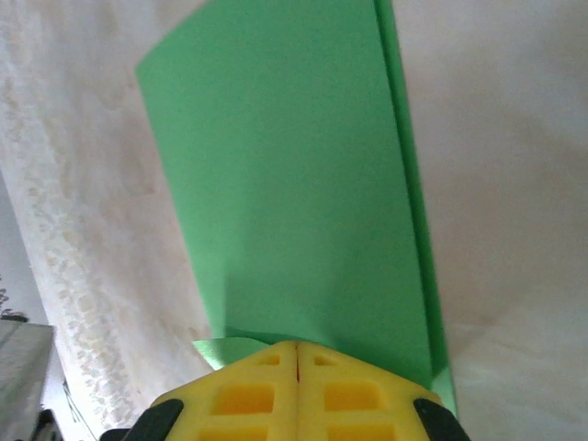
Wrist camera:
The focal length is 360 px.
Please give distance of the paper at pixel (294, 184) from the spot at (4, 179). I need it in cm. A rough figure will do. Just the number.

58

please estimate depth for the spot at (337, 52)
I need it in cm. A rough figure will do. Just the number.

8

In this picture, how far from the camera is the paper at pixel (294, 184)? I need it in cm. A rough figure will do. Just the number.

10

What is the true 3D distance from the spot at (23, 188) to the spot at (33, 105)? I need it in cm. A rough figure will do. Just the number.

18

Taking depth into account, what's the distance between the spot at (385, 191) and the spot at (441, 84)? I need it in cm. A rough figure will do. Just the number.

2

Is the spot at (33, 105) nearer the camera than the spot at (385, 191), or is it the reverse?

spot at (385, 191)

